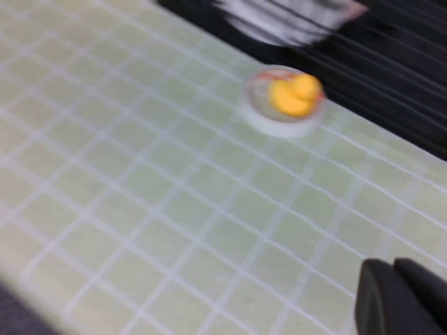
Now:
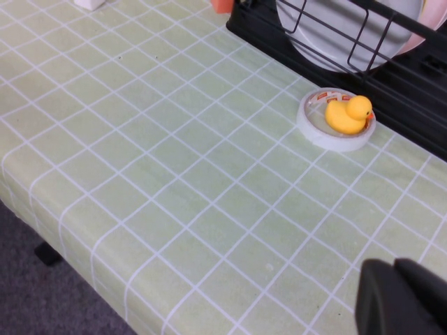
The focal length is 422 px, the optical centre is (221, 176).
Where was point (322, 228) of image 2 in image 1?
[275, 228]
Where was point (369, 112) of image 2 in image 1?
[318, 91]
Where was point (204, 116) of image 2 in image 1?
[136, 109]
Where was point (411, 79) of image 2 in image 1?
[359, 50]
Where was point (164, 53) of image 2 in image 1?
[84, 36]
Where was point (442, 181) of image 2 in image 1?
[397, 160]
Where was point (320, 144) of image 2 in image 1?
[267, 131]
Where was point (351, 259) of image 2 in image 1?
[306, 260]
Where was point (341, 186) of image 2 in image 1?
[293, 178]
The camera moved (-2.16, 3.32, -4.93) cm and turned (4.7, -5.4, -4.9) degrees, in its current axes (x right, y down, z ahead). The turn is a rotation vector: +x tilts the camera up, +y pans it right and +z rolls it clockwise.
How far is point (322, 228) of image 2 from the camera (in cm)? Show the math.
In image 1: (275, 228)
Lens distortion: small
Without the rotation = (275, 228) rotated by (-4.7, 5.4, 4.9) degrees = (311, 271)
Parallax in y = 271 - 228 = 43 px
Pixels from centre = 271 - 176 = 95 px
Depth = (focal length * move down - pixels from centre * move ahead) / parallax = (422 * 3.32 - 95 * (-4.93)) / 43 = (1401.04 - (-468.35)) / 43 = 1869.39 / 43 = 43.5 cm
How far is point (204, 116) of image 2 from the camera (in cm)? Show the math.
In image 1: (136, 109)
Lens distortion: small
Without the rotation = (136, 109) rotated by (-4.7, 5.4, 4.9) degrees = (182, 140)
Parallax in y = 140 - 116 = 24 px
Pixels from centre = 140 - 176 = -36 px
Depth = (focal length * move down - pixels from centre * move ahead) / parallax = (422 * 3.32 - (-36) * (-4.93)) / 24 = (1401.04 - 177.48) / 24 = 1223.56 / 24 = 51.0 cm
